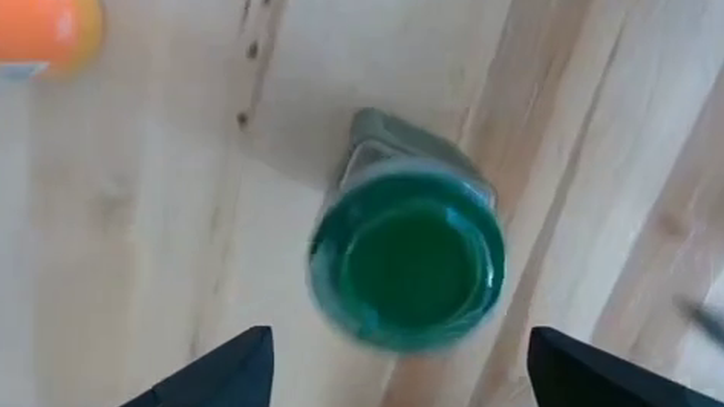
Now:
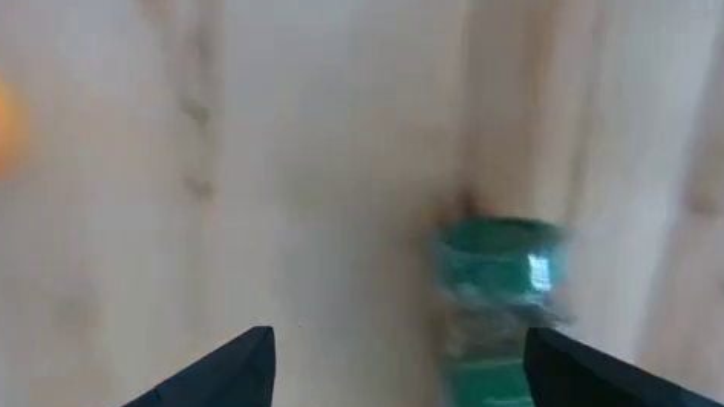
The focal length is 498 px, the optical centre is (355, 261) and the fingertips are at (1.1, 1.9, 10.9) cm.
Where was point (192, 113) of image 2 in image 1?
[249, 49]
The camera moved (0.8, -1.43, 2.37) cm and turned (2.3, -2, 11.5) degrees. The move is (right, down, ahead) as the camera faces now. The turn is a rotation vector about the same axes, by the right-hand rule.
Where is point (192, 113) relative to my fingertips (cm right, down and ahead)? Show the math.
Same point in image 1: (249, 49)
Lens distortion: small
Without the rotation = (249, 49) rotated by (-2.3, 2, -11.5) degrees = (231, 97)
Disparity in x = 231 - 192 = 39 px
Pixels from centre = 231 - 355 = -124 px
Depth = (focal length × move right - pixels from centre × move ahead) / disparity = (498 × 0.8 - (-124) × 2.37) / 39 = (398.4 - (-293.88)) / 39 = 692.28 / 39 = 17.8 cm
Right of the camera = (x - centre x) × depth / focal length = (192 - 355) × 17.8 / 498 = -5.8 cm
Down from the camera = (y - centre y) × depth / focal length = (113 - 261) × 17.8 / 498 = -5.3 cm
From the fingertips = (right, down, depth) - fingertips = (-5.8, -5.3, 17.8) - (1.1, 1.9, 10.9) = (-6.9, -7.2, 6.9) cm
If I closed now, would that point be between the fingertips? no
